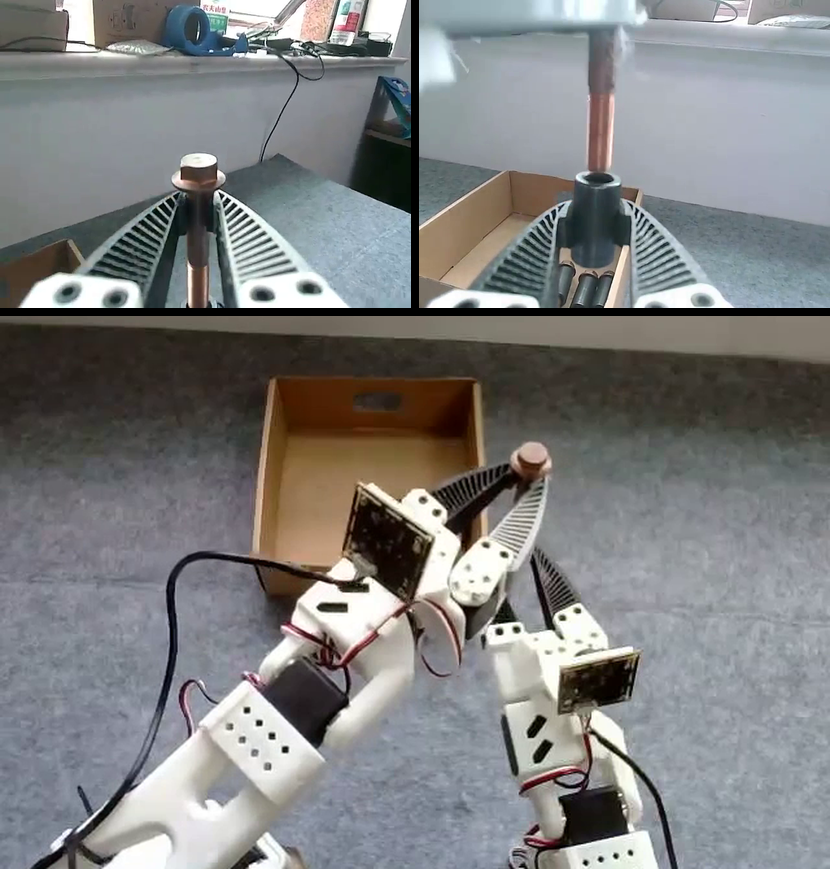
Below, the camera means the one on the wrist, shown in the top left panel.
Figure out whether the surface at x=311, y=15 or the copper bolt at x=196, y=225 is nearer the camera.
The copper bolt at x=196, y=225
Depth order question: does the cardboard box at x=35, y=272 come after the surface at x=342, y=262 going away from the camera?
No
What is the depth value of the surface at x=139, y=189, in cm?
About 53.3 cm
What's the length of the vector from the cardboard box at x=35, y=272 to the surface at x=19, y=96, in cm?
About 20.5 cm
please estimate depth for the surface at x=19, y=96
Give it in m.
About 0.348 m
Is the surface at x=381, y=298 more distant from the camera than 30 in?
No
